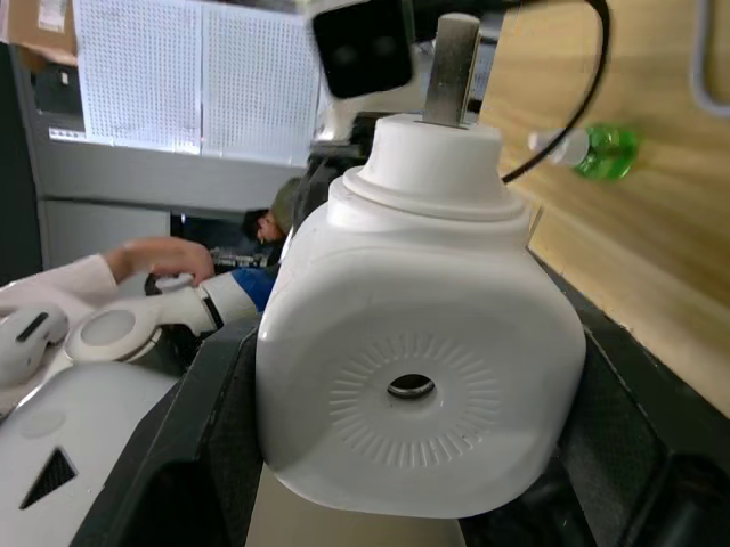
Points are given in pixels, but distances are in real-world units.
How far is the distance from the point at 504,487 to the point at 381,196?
2.35 inches

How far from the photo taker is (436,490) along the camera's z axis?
0.086m

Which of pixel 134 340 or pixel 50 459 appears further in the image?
pixel 134 340

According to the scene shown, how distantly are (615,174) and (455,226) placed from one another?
0.347m

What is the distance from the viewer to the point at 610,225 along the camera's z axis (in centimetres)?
37.2

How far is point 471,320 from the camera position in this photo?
2.76 inches

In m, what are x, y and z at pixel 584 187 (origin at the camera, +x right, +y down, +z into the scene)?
(0.202, -0.079, 0.407)

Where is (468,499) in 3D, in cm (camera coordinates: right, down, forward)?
(2.0, 4.4, 8.6)

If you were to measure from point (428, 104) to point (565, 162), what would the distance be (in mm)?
315

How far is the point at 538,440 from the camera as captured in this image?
80 millimetres

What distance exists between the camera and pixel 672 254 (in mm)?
310

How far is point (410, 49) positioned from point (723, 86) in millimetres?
236

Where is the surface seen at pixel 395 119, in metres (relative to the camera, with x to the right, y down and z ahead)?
(0.005, -0.026, 0.076)

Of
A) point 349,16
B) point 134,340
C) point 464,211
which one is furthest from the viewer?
point 134,340

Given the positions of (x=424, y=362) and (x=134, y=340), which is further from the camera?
(x=134, y=340)

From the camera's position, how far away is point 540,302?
2.72 inches

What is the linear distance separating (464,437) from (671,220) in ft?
1.027

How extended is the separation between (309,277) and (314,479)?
0.042m

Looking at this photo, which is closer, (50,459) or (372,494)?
(372,494)

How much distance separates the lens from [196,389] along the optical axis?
6.7 centimetres

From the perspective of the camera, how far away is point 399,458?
8.4 cm

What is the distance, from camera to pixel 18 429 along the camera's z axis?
0.733 feet

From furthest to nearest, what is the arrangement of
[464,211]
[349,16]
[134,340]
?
1. [134,340]
2. [349,16]
3. [464,211]
